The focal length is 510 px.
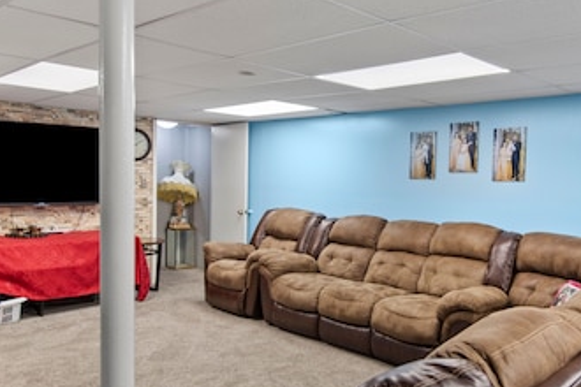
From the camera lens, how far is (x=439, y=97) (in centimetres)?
429

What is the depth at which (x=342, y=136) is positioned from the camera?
19.0ft

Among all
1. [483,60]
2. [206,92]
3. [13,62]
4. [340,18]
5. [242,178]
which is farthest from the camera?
[242,178]

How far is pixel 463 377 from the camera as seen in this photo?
3.39ft

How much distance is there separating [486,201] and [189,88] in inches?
112

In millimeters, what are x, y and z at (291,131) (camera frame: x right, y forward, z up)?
(51, 6438, 790)

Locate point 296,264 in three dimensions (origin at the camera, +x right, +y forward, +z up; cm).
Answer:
(10, 520, -71)

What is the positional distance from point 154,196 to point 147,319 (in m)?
2.37

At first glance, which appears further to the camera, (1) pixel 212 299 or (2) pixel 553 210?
(1) pixel 212 299

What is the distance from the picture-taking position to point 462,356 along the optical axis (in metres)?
1.15

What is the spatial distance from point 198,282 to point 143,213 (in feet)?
3.88

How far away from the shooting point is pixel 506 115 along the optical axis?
4269mm

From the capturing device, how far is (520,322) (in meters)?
1.31

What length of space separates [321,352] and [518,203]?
2.12 meters

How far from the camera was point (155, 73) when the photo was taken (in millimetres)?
3964

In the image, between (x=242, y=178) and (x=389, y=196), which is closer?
(x=389, y=196)

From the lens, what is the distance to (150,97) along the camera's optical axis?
5214 millimetres

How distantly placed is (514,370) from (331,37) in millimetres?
2041

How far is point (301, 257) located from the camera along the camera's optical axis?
528cm

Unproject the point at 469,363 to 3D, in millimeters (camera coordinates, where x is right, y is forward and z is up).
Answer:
(402, 1097, -381)

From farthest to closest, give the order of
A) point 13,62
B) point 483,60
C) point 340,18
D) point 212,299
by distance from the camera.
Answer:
point 212,299 → point 13,62 → point 483,60 → point 340,18

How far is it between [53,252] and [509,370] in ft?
17.6

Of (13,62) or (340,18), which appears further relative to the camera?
(13,62)
